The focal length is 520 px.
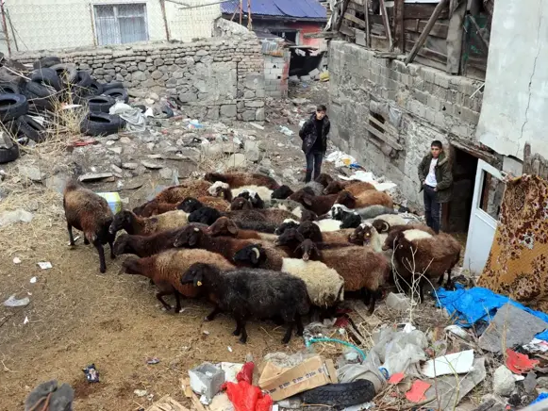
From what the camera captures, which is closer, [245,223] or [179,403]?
[179,403]

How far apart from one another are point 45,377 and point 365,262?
405cm

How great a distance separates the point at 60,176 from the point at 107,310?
4.53 m

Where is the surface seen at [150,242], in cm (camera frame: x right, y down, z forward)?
(-183, 55, 768)

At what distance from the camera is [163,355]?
6.09 metres

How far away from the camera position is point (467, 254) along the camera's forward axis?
28.5ft

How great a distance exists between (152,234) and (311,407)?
396 cm

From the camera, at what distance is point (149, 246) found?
302 inches

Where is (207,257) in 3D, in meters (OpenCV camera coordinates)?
(-0.90, 0.71, 7.03)

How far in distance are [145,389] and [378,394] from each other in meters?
2.45

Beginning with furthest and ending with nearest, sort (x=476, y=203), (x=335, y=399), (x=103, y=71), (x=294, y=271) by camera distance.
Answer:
(x=103, y=71)
(x=476, y=203)
(x=294, y=271)
(x=335, y=399)

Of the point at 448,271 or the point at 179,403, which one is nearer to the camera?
the point at 179,403

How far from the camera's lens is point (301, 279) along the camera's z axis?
6413 mm

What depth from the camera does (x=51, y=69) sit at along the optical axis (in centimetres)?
1376

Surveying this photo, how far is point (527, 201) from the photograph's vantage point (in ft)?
21.2

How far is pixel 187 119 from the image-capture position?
14.9 meters

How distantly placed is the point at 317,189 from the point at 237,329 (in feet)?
15.4

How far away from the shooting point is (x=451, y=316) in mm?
6679

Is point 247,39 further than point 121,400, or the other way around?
point 247,39

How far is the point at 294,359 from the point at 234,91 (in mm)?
12594

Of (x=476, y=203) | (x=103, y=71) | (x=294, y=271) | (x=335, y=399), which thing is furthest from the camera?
(x=103, y=71)

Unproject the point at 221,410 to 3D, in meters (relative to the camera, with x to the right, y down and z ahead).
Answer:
(-0.53, 2.06, 5.20)

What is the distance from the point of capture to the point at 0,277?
767cm
